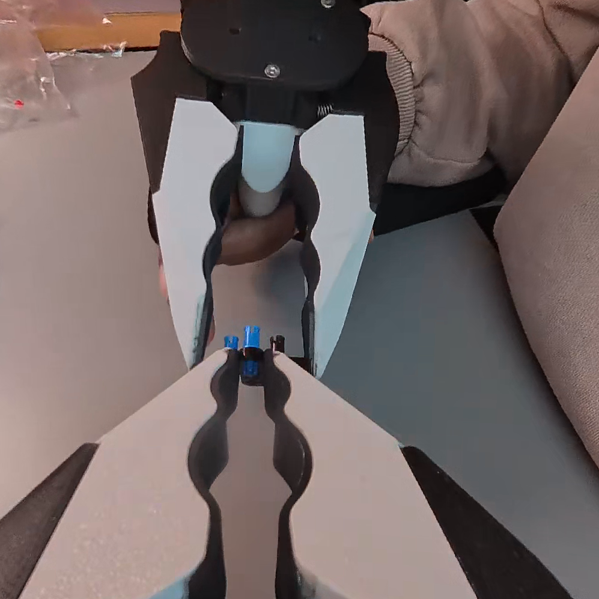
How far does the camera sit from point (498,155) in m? 0.367 metres, roughly.
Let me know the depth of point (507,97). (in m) Close to 0.348 metres.
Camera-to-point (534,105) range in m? Approximately 0.351 metres.
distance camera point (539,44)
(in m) Maybe 0.346 metres.
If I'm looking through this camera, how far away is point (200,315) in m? The camera is 0.162 metres from point (200,315).
